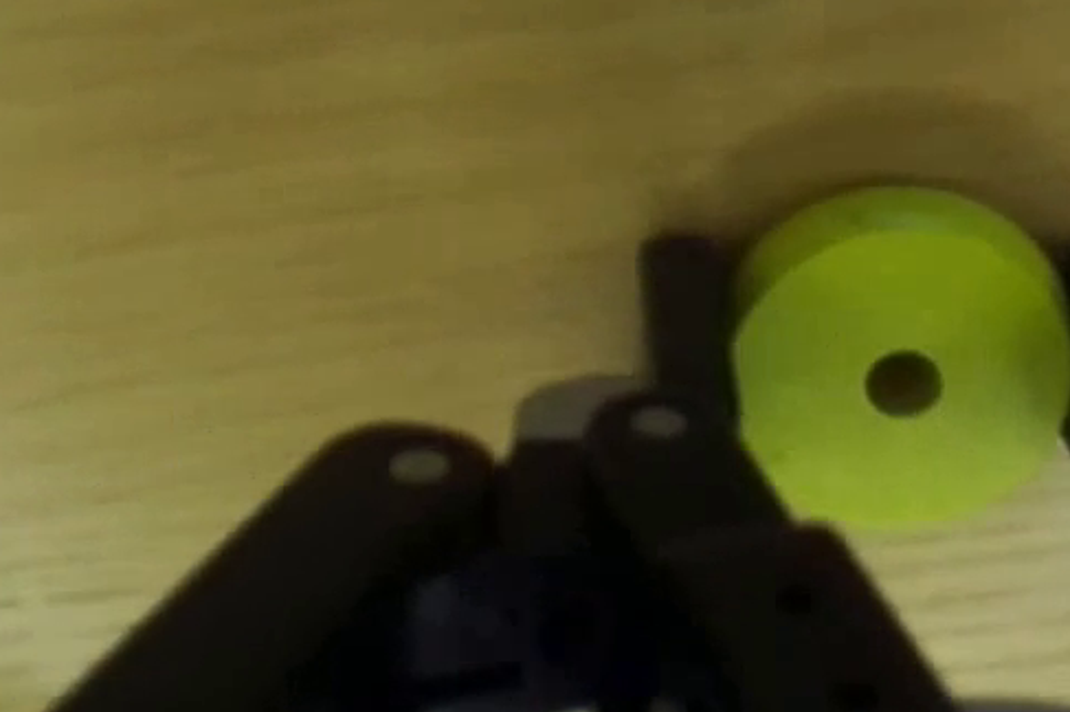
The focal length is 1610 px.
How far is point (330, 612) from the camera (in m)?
0.102
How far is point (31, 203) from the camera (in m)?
0.165
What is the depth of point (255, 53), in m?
0.160
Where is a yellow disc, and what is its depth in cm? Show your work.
Pixel: (908, 354)
Opposite edges: (903, 187), (903, 526)
Size in the image = 526 - 187 = 339 px
Physical size ≈ 3.5 cm
Distance from the camera = focal length * physical size / size in the image = 1610 * 3.5 / 339 = 16.6 cm
